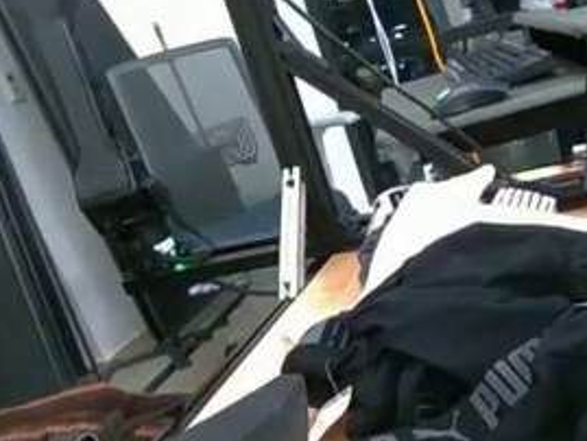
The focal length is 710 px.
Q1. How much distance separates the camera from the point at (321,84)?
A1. 0.780 m

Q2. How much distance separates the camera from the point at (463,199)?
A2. 0.651 m

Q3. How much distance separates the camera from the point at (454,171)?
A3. 0.758 m

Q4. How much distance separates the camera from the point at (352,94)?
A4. 0.778 m

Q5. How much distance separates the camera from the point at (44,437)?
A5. 0.678 m

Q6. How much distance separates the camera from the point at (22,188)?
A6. 2.595 m

